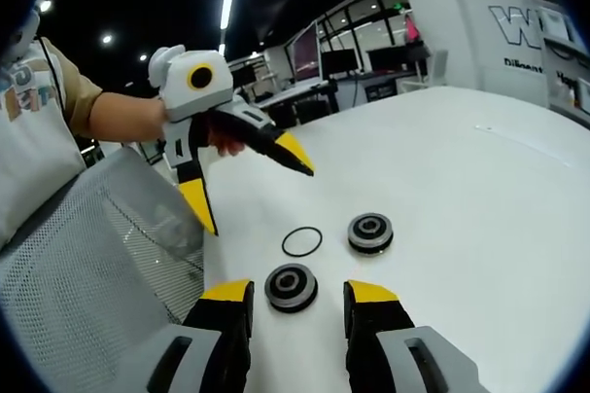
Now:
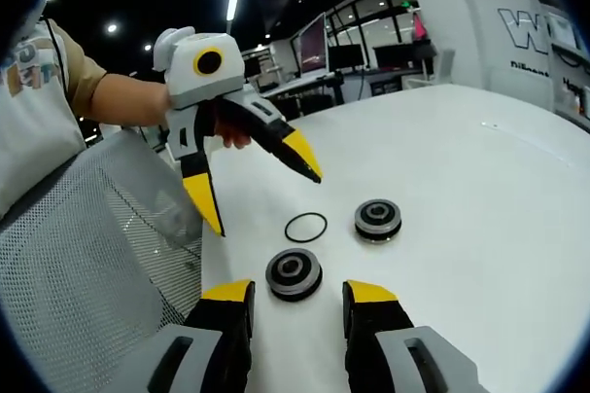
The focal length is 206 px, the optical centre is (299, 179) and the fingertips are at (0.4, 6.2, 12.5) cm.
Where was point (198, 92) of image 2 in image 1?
[192, 106]
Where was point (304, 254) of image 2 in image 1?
[300, 269]
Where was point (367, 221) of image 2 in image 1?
[360, 235]
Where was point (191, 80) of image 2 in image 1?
[185, 94]
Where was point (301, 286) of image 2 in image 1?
[298, 299]
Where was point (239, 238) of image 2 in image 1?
[236, 242]
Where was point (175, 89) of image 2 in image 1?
[170, 103]
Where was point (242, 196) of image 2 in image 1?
[238, 204]
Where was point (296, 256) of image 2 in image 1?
[293, 271]
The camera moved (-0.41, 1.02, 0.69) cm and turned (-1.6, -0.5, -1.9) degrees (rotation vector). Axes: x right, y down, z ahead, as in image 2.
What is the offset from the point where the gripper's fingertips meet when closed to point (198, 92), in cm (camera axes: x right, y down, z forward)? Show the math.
Same point in image 1: (192, 106)
Lens distortion: too large to triangulate
Depth ≈ 16.2 cm
Right of the camera ≈ -9.3 cm
Down from the camera ≈ -8.0 cm
Offset = (right, down, depth) − fingertips = (-9.3, -8.0, 16.2) − (0.4, 6.2, 12.5) = (-9.7, -14.2, 3.7) cm
Is that point where the fingertips would close? no
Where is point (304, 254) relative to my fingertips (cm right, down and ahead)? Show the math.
Same point in image 1: (300, 269)
Lens distortion: small
Without the rotation = (300, 269) rotated by (1.6, 0.5, 1.9) degrees = (299, 262)
Disparity in y = 262 − 254 = 8 px, too small to triangulate
Depth ≈ 15.2 cm
Right of the camera ≈ 0.4 cm
Down from the camera ≈ 5.8 cm
Offset = (right, down, depth) − fingertips = (0.4, 5.8, 15.2) − (0.4, 6.2, 12.5) = (0.0, -0.4, 2.7) cm
Is that point where the fingertips would close? no
